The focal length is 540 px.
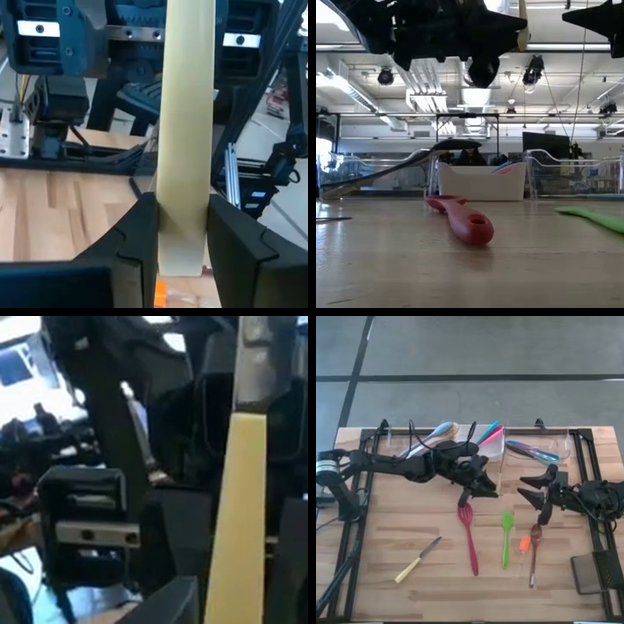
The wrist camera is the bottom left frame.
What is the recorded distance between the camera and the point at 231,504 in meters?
0.156

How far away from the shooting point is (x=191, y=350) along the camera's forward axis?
29.5 cm

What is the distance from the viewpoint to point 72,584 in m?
0.265

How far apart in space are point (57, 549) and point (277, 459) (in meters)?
0.107

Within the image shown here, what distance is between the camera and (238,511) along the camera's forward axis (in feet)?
0.506

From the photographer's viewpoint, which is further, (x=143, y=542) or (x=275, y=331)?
(x=143, y=542)

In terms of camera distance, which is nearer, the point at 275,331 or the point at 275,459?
the point at 275,331

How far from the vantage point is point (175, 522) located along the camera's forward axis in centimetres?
21.4

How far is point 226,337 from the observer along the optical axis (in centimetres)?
27.4

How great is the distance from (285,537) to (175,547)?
0.042 meters

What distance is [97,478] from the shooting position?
24.0cm

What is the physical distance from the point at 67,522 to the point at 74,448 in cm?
157.2

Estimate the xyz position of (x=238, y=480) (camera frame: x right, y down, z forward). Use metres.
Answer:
(0.025, 0.003, 0.160)

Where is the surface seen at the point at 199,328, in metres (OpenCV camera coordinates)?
(0.024, -0.072, 0.283)

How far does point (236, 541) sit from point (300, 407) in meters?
0.092

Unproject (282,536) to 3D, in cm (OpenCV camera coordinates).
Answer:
(4.9, 2.5, 20.3)

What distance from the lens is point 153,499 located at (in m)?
0.220

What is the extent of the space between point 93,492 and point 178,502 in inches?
1.90

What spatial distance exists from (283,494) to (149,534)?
59 mm

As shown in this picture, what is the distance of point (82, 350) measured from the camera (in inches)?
21.37
